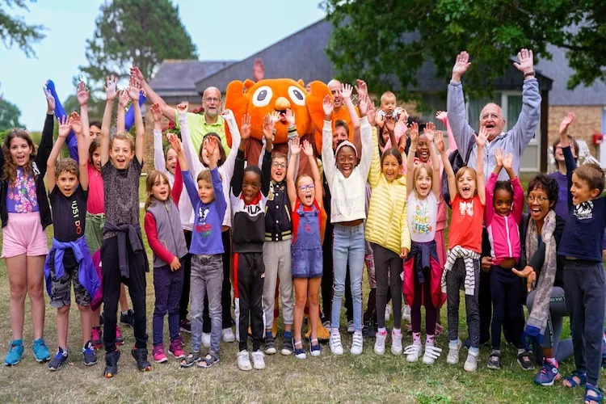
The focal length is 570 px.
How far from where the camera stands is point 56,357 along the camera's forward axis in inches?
185

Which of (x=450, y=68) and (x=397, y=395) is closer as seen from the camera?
(x=397, y=395)

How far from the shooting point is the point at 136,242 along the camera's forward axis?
4555mm

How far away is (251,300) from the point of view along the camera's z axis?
4809 mm

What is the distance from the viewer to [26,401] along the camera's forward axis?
13.3ft

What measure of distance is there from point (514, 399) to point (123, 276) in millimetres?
3104

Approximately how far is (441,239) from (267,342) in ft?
5.99

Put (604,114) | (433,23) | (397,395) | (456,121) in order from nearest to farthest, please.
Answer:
(397,395), (456,121), (433,23), (604,114)

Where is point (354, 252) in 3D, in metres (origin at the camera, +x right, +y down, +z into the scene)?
(0.46, 0.45, 5.07)

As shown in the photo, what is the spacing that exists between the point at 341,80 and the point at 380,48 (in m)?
1.37

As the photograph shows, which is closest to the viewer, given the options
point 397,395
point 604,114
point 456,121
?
point 397,395

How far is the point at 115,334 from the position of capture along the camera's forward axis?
4613mm

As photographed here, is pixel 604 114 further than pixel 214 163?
Yes

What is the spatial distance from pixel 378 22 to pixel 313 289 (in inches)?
422

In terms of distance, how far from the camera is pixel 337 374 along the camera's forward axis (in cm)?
453

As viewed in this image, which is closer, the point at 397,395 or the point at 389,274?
the point at 397,395

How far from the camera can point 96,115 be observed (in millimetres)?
40750

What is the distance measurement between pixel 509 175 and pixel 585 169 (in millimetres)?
657

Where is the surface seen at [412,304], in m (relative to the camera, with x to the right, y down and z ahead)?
(0.96, 0.90, 5.01)

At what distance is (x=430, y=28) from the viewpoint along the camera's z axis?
14305 mm

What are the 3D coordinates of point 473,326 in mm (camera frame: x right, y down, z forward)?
(1411, 1030, 4711)

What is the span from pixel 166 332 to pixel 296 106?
2.53m

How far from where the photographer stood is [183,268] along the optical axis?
4895mm
